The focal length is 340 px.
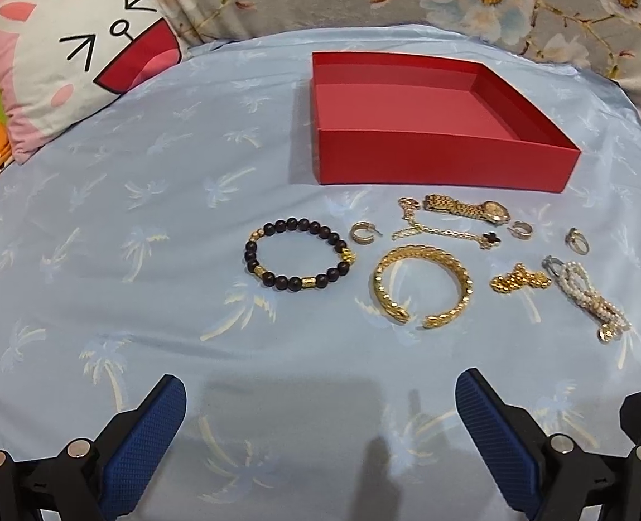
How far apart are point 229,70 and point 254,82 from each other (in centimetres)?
7.0

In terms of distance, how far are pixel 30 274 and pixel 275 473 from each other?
252 millimetres

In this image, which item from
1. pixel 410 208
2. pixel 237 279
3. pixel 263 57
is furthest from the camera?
pixel 263 57

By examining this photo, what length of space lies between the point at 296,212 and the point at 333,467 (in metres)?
0.17

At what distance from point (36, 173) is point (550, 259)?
56.6 centimetres

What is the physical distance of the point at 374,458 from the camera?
0.14 meters

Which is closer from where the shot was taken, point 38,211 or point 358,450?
point 358,450

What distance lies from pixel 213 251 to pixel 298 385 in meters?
0.11

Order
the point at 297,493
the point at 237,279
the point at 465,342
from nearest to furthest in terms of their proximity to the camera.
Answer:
the point at 297,493, the point at 465,342, the point at 237,279

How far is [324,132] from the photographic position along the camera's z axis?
0.766 ft

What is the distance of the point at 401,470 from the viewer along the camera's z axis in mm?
133

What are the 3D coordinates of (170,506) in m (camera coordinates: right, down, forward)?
(-0.071, 0.115, 0.119)

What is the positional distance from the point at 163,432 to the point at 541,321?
8.31 inches

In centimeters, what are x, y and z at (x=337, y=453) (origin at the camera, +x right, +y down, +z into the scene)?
(0.8, 8.9, 14.0)

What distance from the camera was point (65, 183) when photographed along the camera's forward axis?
0.30m

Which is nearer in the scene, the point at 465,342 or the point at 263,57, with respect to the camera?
the point at 465,342

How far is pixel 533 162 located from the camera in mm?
248

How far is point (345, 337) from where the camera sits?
0.18 meters

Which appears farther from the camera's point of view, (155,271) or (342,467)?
(155,271)

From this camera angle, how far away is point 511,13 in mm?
448

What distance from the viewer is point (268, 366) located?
0.17 meters

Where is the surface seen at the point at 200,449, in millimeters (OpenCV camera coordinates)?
(-58, 90, 140)

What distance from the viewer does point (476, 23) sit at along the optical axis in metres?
0.49
